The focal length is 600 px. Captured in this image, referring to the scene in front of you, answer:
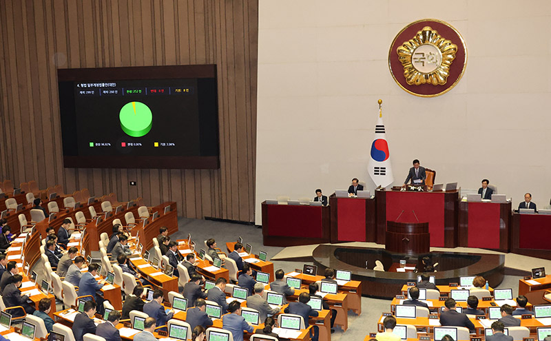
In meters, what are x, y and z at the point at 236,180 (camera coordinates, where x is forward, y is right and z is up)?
(17.64, -1.14, -0.28)

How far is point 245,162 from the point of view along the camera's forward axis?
1744 centimetres

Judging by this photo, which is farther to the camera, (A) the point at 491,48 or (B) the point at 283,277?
(A) the point at 491,48

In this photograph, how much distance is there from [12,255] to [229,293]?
4.56 metres

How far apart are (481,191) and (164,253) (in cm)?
705

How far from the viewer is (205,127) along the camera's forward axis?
56.2ft

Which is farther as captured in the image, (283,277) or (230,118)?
(230,118)

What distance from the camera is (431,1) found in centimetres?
1430

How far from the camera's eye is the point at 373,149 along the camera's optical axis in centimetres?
1468

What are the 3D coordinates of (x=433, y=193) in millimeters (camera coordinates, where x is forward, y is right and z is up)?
(13109, 3433, -494)

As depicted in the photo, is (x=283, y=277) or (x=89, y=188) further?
(x=89, y=188)

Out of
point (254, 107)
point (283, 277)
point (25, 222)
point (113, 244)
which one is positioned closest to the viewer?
point (283, 277)

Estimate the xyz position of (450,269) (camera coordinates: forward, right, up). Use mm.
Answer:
(11469, 3317, -1884)

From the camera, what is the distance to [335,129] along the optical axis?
15359 millimetres

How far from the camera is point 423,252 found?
40.1 ft

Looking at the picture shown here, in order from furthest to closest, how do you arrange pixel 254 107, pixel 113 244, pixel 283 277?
pixel 254 107 → pixel 113 244 → pixel 283 277

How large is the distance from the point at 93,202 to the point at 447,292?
10516 millimetres

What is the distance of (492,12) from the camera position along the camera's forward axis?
1398cm

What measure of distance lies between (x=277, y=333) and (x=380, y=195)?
6612mm

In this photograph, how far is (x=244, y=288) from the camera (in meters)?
9.00

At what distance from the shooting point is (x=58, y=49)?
18.7 m

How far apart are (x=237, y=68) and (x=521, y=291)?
396 inches

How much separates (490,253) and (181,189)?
9.27 meters
